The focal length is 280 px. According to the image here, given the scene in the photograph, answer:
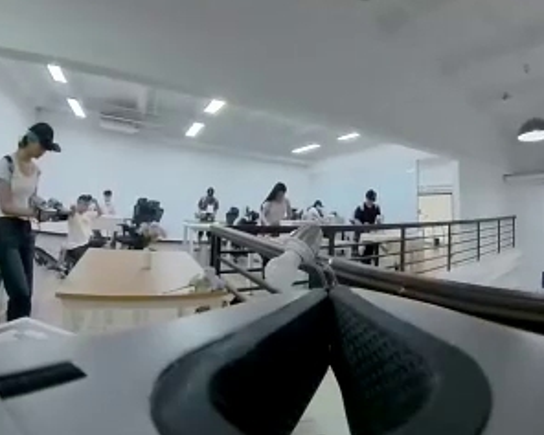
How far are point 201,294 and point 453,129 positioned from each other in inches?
194.92

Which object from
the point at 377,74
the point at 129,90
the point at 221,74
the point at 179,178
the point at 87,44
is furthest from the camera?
the point at 179,178

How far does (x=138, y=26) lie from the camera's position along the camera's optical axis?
208.6 cm

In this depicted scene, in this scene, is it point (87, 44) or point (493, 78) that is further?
point (493, 78)

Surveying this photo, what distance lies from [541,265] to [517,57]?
5.847 meters

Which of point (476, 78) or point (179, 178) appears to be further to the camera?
point (179, 178)

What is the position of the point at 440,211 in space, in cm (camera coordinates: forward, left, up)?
(573.5, -386.5, -0.8)

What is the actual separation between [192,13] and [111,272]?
234.7 centimetres

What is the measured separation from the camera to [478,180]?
5283 mm

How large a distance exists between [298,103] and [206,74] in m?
1.059

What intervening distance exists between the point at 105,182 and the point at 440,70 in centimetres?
814.0

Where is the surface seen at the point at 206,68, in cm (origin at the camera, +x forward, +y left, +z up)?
(242.5, 67.6, 138.6)

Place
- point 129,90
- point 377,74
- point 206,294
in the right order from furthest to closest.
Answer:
point 129,90 > point 377,74 > point 206,294

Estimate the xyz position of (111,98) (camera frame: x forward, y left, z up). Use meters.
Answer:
(6.524, 4.316, 2.869)

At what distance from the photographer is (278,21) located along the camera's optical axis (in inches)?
102.11

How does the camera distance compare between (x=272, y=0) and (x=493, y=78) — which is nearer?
(x=272, y=0)

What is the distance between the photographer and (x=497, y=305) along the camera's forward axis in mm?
484

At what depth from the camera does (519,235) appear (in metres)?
5.871

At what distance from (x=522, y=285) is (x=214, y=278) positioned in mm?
8313

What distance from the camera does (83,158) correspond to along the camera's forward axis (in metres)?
6.698

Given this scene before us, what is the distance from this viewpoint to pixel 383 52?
3228mm

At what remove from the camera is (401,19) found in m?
2.793

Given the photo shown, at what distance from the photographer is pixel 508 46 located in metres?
2.675
